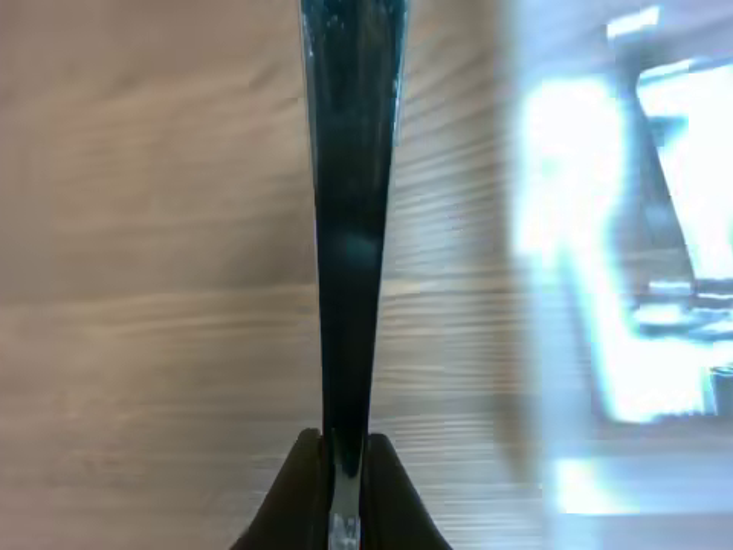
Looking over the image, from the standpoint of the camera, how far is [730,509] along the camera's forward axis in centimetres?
26.9

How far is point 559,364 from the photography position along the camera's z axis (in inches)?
10.58

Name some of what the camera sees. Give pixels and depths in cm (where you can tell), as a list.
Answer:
- dark fork (347, 229)
- container (652, 262): 26.1 cm

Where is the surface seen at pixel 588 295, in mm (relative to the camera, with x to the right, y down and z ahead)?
(117, 11, 265)

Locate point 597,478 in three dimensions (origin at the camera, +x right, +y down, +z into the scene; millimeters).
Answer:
(125, 111, 272)

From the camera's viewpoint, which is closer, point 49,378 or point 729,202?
point 729,202

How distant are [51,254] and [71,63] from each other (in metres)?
0.110

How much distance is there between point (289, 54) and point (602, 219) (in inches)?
7.40

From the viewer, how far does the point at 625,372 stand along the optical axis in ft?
0.875

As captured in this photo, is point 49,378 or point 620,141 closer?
point 620,141

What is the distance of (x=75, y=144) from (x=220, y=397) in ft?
0.550

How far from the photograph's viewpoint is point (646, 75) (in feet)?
0.839

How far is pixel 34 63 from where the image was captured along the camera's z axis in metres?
0.276

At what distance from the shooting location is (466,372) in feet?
0.895

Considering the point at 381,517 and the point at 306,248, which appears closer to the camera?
the point at 381,517

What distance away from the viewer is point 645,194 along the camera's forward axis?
0.260m

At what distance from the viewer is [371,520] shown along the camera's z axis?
0.214ft

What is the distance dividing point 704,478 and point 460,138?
22.4 cm
